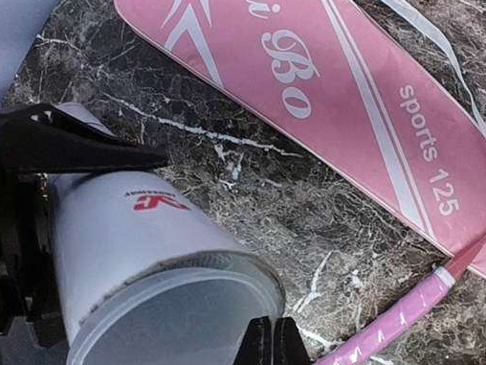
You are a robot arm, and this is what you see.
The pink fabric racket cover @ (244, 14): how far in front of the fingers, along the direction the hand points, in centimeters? approx. 34 centimeters
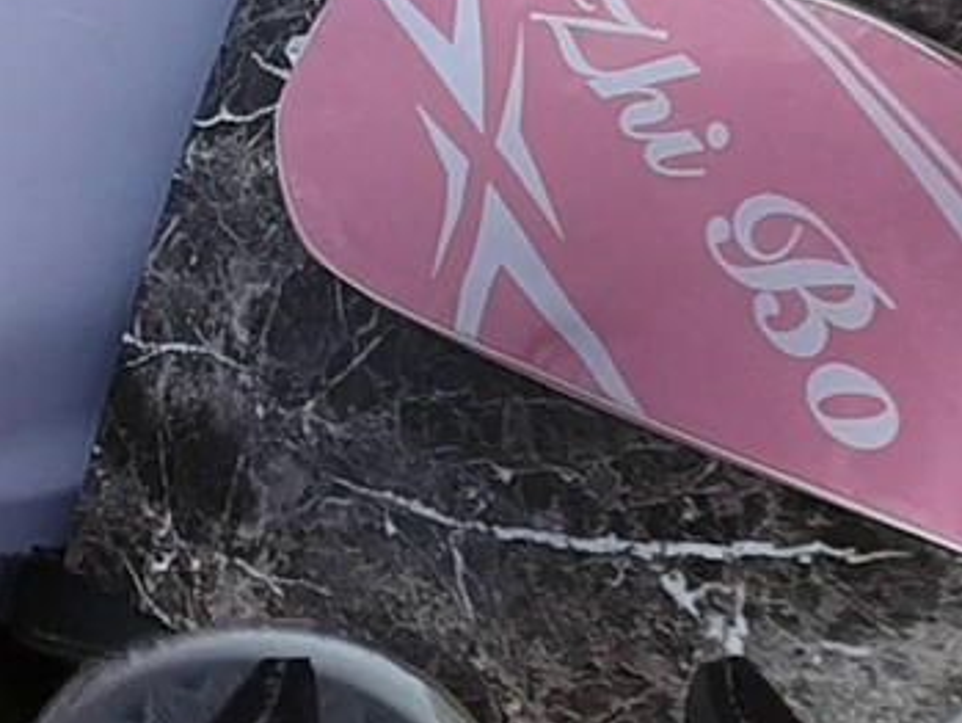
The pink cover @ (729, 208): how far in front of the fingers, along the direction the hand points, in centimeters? approx. 26 centimeters
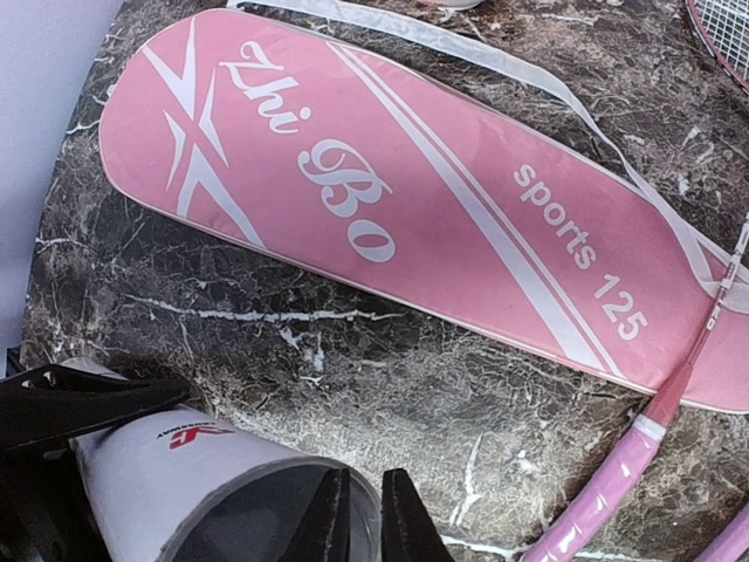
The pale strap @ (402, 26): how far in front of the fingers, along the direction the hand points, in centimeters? approx. 27 centimeters
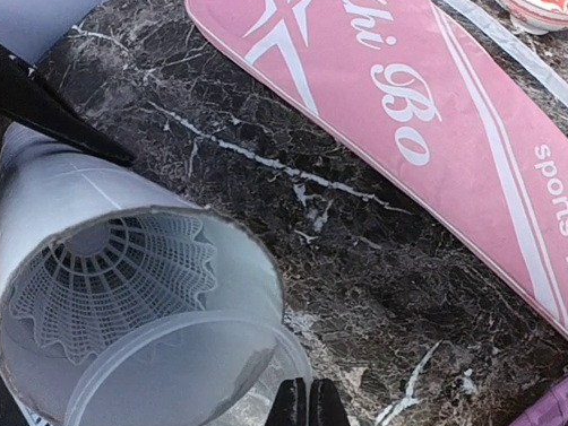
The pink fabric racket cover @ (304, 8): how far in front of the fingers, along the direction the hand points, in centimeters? approx. 37 centimeters
